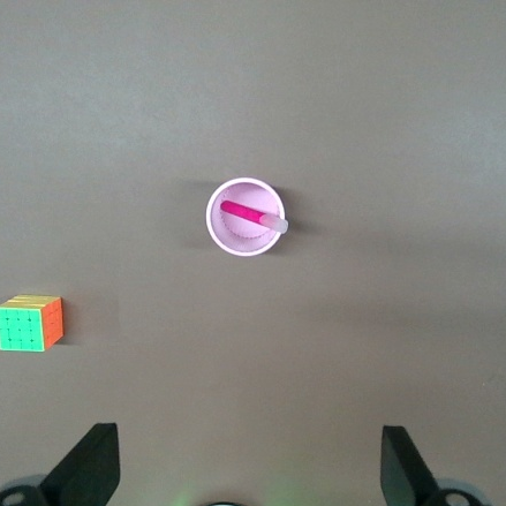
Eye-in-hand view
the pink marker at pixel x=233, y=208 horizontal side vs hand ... left
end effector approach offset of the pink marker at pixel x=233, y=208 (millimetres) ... 418
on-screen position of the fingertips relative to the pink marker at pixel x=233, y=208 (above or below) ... below
